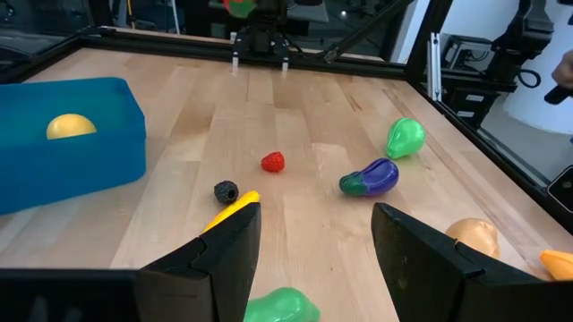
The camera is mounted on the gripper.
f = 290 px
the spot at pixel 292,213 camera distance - 29 cm.
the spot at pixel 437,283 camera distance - 6 cm.
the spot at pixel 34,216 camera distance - 25 cm.
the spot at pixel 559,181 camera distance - 34 cm.
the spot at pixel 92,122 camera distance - 34 cm.
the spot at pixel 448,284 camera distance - 6 cm.
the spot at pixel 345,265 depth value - 25 cm.
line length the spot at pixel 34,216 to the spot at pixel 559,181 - 55 cm.
